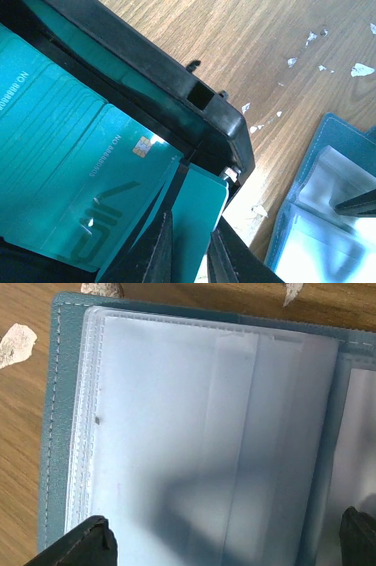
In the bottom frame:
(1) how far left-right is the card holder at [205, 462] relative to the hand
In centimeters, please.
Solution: 0.6 cm left
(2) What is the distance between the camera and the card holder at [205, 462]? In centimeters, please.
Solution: 9.3 cm
